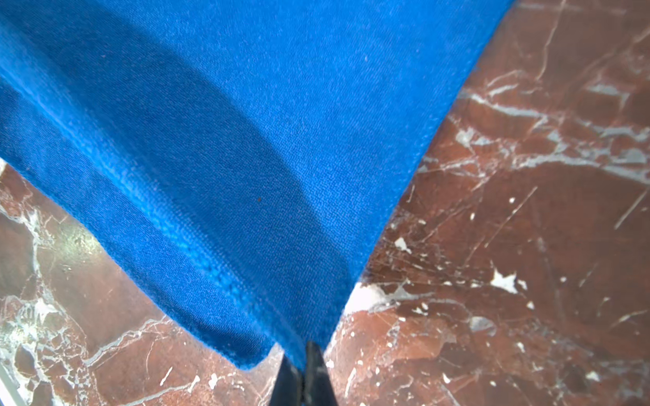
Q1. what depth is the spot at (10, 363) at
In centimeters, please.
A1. 19.0 cm

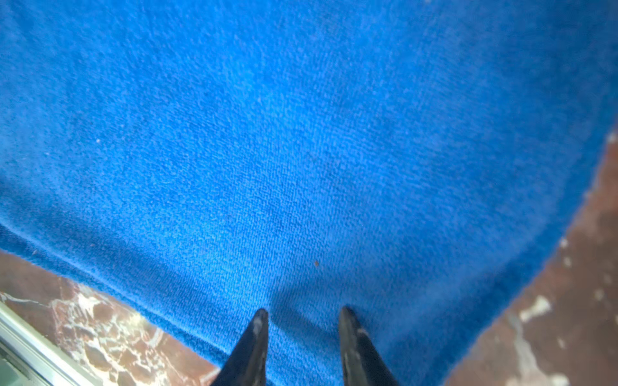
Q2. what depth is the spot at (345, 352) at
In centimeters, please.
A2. 8.0 cm

